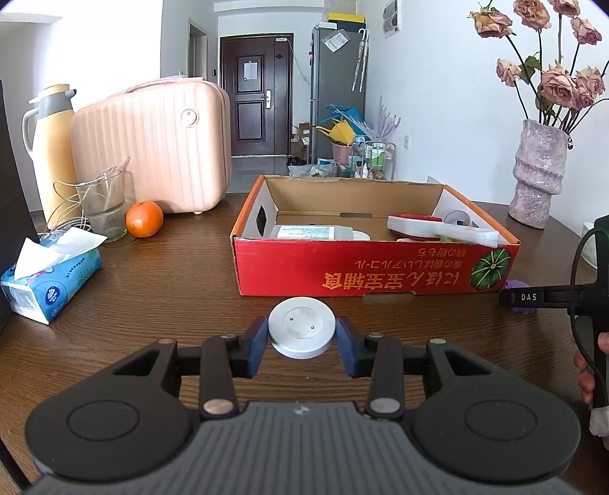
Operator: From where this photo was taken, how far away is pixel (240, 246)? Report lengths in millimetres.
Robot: 261
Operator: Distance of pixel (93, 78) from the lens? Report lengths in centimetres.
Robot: 183.9
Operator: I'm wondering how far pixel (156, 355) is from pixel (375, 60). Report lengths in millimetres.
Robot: 2888
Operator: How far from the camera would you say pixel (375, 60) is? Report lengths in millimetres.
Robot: 2173
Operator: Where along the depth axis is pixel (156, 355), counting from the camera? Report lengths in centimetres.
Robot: 8.4
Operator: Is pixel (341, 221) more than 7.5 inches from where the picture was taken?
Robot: yes
